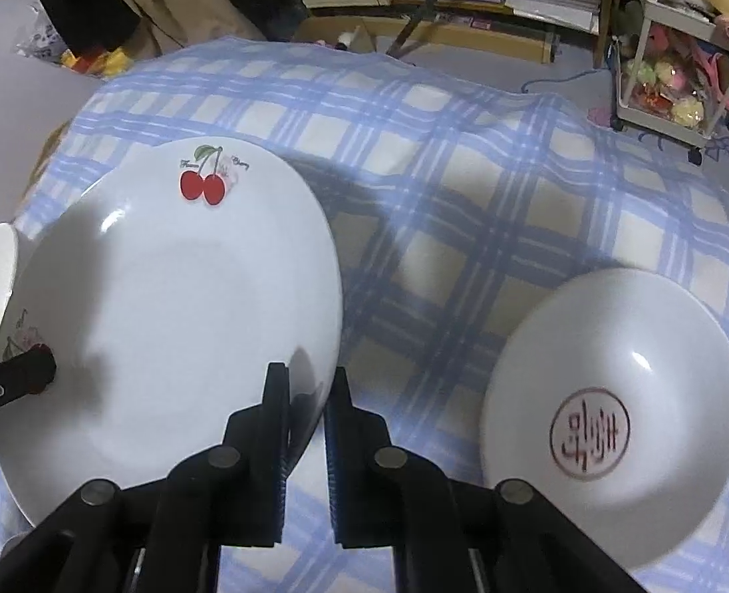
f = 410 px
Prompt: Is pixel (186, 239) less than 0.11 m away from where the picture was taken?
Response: No

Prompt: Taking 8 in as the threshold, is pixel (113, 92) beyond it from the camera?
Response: Yes

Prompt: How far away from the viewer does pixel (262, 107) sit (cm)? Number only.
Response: 25.7

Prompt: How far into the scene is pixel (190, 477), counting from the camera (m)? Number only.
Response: 0.068

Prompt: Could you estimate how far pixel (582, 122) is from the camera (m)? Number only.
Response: 0.232

